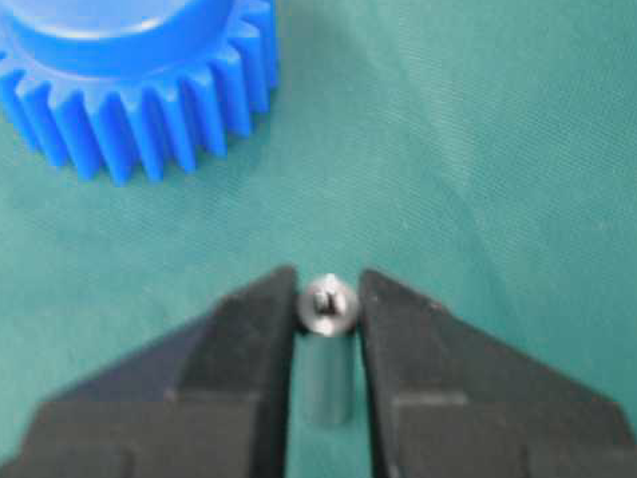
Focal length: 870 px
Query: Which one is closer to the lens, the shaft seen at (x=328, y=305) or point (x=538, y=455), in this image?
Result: point (x=538, y=455)
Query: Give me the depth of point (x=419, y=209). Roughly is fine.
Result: 23 centimeters
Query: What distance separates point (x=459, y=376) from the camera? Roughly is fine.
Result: 10 centimeters
